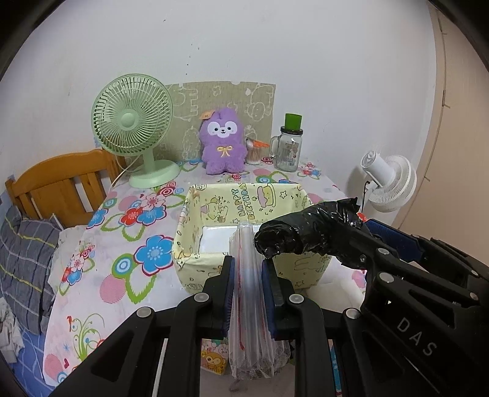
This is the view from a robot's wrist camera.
**Which is farther out, the purple plush toy or the green desk fan?**
the purple plush toy

**Would you mind estimating how wide the purple plush toy is? (in cm)**
12.4 cm

**For this image, determine the depth of the yellow cartoon-print box. (in cm)**
32.1 cm

**what depth is the black plastic bag at
(in cm)**
11.3 cm

